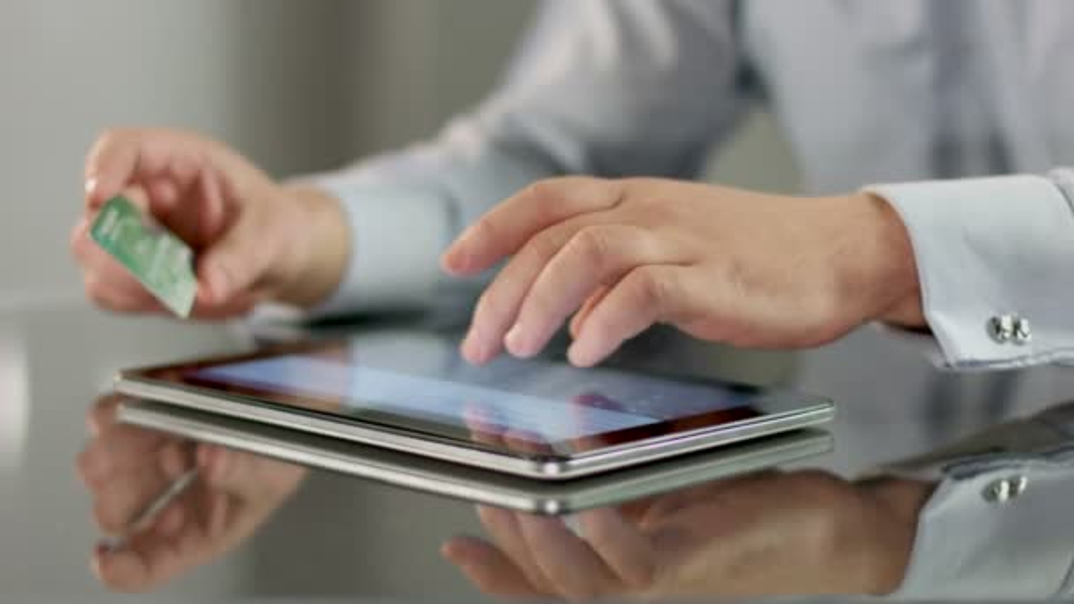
- which is deeper the shirt cuff seen at (x=387, y=248) or the credit card held in hand seen at (x=147, y=253)
= shirt cuff
- Determine the physical width of the shirt cuff seen at (x=387, y=248). I need it in centimeters. A rough figure will do. Just the number.
= 8
